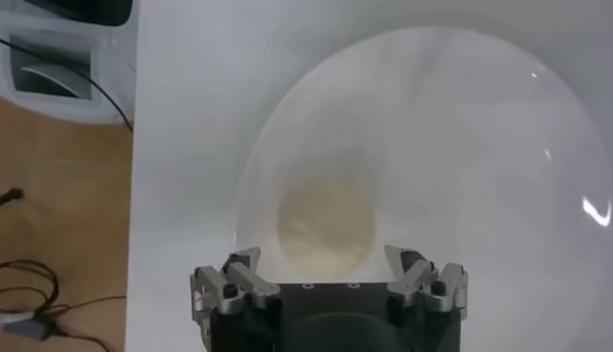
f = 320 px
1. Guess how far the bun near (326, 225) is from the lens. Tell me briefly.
The distance between the lens and the bun near (326, 225) is 26.3 cm.
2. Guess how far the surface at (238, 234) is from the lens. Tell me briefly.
The distance between the lens and the surface at (238, 234) is 25.2 cm.
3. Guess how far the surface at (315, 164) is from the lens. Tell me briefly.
The distance between the lens and the surface at (315, 164) is 25.7 cm.
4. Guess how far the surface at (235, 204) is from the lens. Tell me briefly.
The distance between the lens and the surface at (235, 204) is 25.8 cm.
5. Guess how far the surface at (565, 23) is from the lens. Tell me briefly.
The distance between the lens and the surface at (565, 23) is 26.6 cm.
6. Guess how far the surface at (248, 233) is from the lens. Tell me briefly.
The distance between the lens and the surface at (248, 233) is 25.2 cm.
